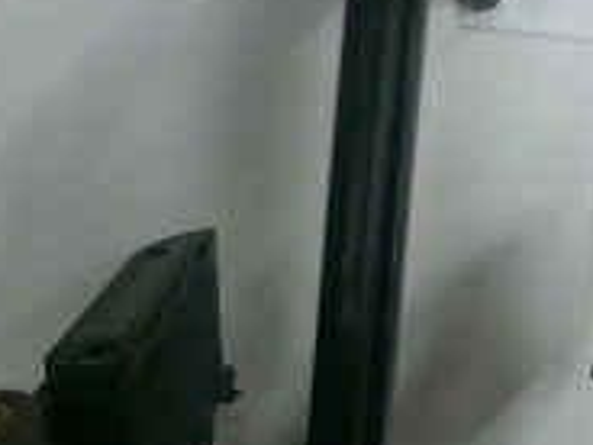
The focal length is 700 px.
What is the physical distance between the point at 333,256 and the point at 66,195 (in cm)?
6.7

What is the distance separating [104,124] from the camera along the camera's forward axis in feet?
0.433

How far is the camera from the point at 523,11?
5.41 inches

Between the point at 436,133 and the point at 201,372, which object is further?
the point at 436,133

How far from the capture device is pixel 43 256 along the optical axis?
13.2 cm

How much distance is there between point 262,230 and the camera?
13.0 cm

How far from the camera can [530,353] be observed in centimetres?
13.4

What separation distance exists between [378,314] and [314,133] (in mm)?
64

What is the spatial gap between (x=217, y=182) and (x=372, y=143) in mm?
53

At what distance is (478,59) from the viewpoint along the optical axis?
137mm

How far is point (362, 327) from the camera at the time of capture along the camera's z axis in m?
0.083

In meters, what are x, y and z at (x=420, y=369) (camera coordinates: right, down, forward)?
(0.025, 0.029, 0.135)

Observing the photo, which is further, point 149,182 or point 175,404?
point 149,182

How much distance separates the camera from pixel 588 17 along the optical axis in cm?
13.7

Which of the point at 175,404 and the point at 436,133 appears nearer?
the point at 175,404

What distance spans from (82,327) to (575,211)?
98 mm

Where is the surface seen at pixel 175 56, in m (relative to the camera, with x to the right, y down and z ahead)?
(-0.022, -0.030, 0.131)

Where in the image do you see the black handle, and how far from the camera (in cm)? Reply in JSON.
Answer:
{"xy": [381, 262], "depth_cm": 8.4}
